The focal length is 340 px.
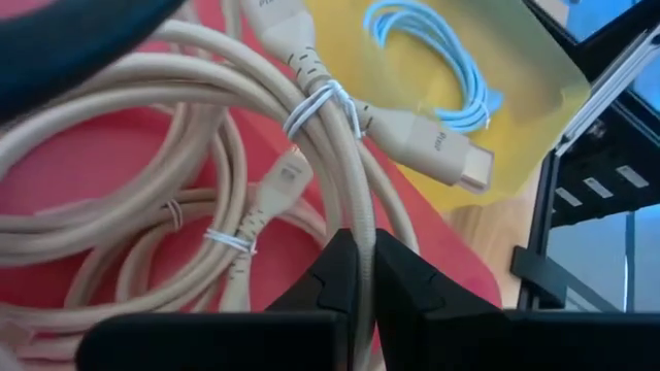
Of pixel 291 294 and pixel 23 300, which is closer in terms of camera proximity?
pixel 291 294

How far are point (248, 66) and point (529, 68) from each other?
0.318 metres

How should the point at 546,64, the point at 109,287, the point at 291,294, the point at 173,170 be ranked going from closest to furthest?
the point at 291,294 → the point at 173,170 → the point at 109,287 → the point at 546,64

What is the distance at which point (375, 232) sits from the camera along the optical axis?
101 millimetres

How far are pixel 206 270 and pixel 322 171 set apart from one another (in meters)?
0.071

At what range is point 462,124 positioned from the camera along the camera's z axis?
0.936 feet

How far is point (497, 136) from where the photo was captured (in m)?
0.308

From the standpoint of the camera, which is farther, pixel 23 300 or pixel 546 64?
pixel 546 64

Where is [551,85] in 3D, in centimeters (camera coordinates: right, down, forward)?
(20.7, -9.8, 31.2)

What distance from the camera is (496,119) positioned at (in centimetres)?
31.6

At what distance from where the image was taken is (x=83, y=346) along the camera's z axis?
36 millimetres

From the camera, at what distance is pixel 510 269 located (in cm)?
27.8

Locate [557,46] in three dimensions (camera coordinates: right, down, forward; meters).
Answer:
(0.204, -0.129, 0.300)

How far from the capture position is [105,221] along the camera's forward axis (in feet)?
0.414

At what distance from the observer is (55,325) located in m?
0.122

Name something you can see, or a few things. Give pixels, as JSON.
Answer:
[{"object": "beige cable", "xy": [355, 223]}]

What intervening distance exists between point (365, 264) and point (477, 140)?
9.79 inches

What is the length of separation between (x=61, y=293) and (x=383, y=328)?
153mm
